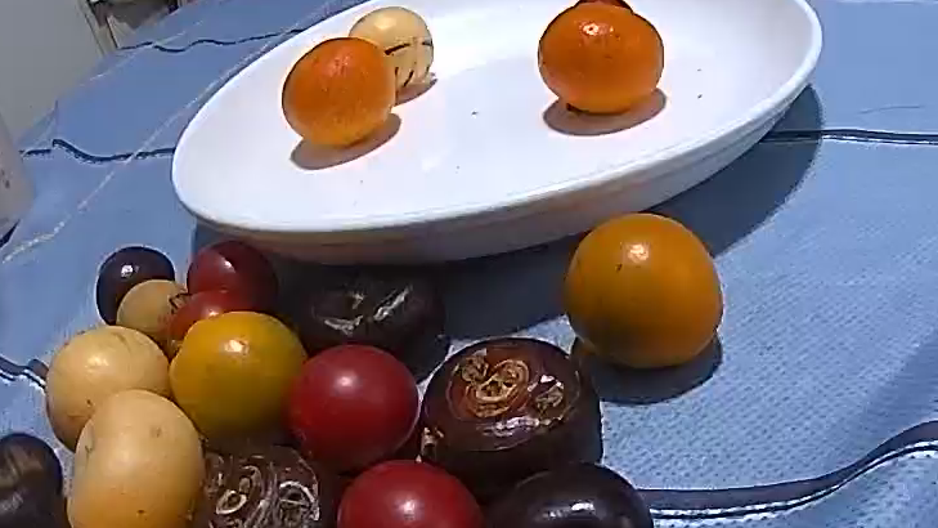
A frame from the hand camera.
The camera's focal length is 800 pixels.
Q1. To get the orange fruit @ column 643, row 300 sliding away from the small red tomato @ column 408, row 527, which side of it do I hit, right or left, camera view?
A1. Left.

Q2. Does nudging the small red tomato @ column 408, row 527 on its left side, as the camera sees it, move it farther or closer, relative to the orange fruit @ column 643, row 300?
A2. Closer.

